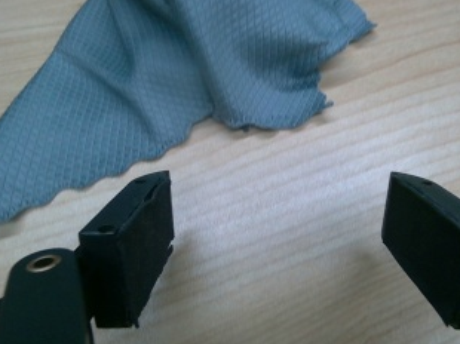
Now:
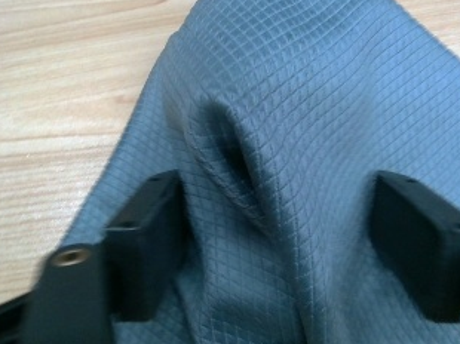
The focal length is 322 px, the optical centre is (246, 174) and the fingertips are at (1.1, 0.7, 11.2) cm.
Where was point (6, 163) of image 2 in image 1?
out of view
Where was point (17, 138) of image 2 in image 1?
[2, 30]
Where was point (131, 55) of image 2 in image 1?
out of view
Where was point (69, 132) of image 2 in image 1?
[43, 24]
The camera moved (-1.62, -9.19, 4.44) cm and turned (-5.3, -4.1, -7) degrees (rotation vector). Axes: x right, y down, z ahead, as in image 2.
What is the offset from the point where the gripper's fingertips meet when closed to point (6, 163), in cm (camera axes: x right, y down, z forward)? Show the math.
Match in image 1: out of view, so can't triangulate
Depth by eye ≈ 11.9 cm
Right of the camera = (x − centre x) × depth ÷ focal length = (6 − 246) × 11.9 ÷ 322 = -8.9 cm
Down from the camera = (y − centre y) × depth ÷ focal length = (163 − 174) × 11.9 ÷ 322 = -0.4 cm
Offset = (right, down, depth) − fingertips = (-8.9, -0.4, 11.9) − (1.1, 0.7, 11.2) = (-10.0, -1.1, 0.7) cm
If I closed now, would that point be between the fingertips? no
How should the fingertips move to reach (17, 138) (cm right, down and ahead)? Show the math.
Match in image 1: (2, 30)
Lens distortion: small
Corrected for the turn = (2, 30) rotated by (5.3, 4.1, 7) degrees = (46, -27)
Parallax in y = -27 − 138 = -165 px
Pixels from centre = -27 − 174 = -201 px
Depth = (focal length × move down − pixels from centre × move ahead) ÷ parallax = (322 × (-9.19) − (-201) × 4.44) ÷ (-165) = (-2959.18 − (-892.44)) ÷ (-165) = -2066.74 ÷ (-165) = 12.5 cm
Right of the camera = (x − centre x) × depth ÷ focal length = (17 − 246) × 12.5 ÷ 322 = -8.9 cm
Down from the camera = (y − centre y) × depth ÷ focal length = (138 − 174) × 12.5 ÷ 322 = -1.4 cm
Offset = (right, down, depth) − fingertips = (-8.9, -1.4, 12.5) − (1.1, 0.7, 11.2) = (-10.0, -2.1, 1.3) cm
If I closed now, would that point be between the fingertips? no
